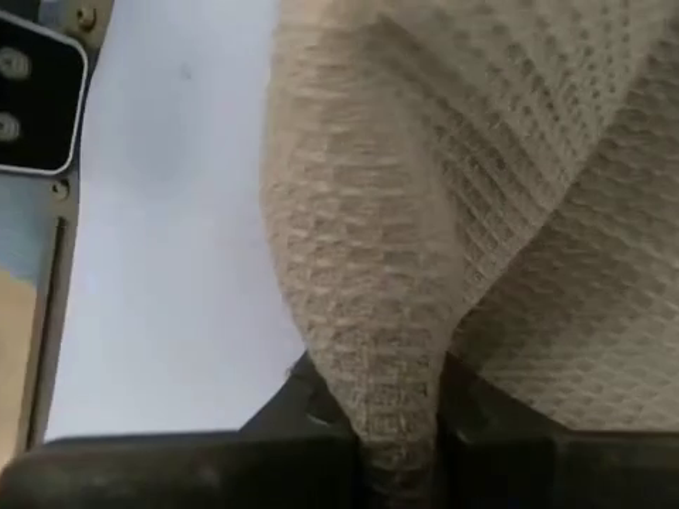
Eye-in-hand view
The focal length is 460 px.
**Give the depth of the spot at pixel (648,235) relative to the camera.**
0.091 meters

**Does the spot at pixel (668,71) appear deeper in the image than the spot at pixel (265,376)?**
no

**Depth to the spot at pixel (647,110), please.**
0.087 meters

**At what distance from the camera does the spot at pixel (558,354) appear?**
0.099 meters

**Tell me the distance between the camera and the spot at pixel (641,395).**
0.095 meters

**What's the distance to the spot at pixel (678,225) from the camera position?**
0.090 meters

